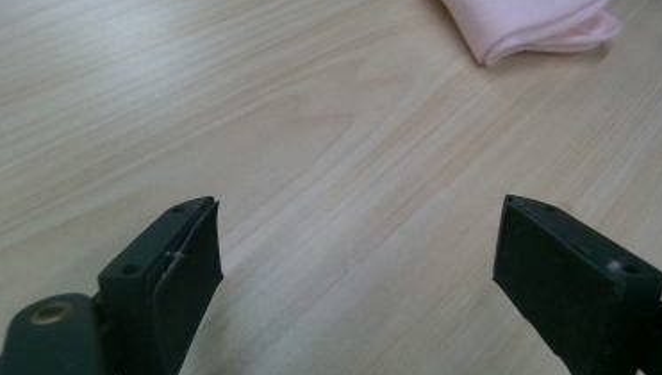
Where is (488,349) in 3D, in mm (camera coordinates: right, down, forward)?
(50, 52, 124)

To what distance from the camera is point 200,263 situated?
0.08 meters

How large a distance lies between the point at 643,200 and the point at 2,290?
23.6cm

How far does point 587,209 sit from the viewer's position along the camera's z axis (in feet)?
0.52

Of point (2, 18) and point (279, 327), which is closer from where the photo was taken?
point (279, 327)

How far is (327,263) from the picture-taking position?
5.13 inches

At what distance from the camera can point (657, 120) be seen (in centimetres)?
19.6

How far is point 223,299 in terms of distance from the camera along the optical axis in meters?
0.12

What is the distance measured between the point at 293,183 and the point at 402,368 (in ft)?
0.24

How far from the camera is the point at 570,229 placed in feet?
0.26

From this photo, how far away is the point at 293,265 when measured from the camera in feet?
0.42

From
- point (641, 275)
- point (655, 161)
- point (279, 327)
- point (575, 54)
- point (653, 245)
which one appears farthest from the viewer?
point (575, 54)

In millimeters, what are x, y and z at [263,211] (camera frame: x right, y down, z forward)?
(-24, 9, 136)

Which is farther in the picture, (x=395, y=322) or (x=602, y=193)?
(x=602, y=193)

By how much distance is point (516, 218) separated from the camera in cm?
9.0

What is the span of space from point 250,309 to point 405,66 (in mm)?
134

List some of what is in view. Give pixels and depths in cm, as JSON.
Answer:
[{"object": "pink cloth", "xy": [530, 15], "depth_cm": 18.4}]

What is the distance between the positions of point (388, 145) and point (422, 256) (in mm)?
49
